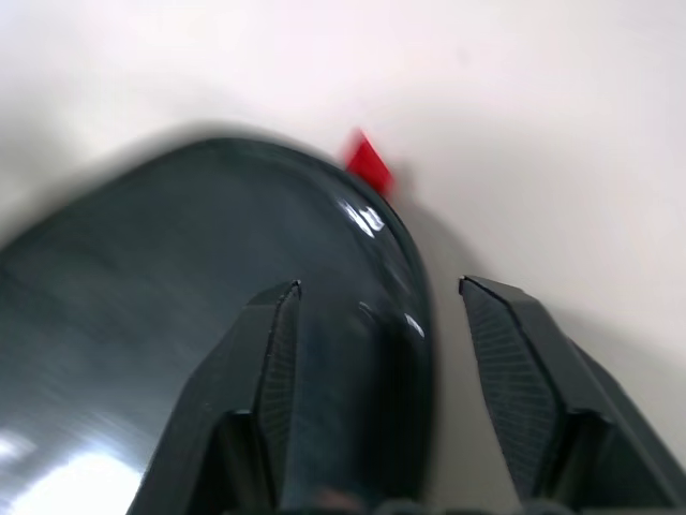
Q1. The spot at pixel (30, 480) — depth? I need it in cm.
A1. 12.4

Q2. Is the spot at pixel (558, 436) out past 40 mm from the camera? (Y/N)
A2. Y

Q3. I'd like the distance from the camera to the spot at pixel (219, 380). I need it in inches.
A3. 2.6

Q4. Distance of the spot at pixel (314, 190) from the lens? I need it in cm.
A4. 15.3

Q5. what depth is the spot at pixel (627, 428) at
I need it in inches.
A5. 2.4

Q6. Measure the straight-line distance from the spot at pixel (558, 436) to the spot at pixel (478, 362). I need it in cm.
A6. 3.1

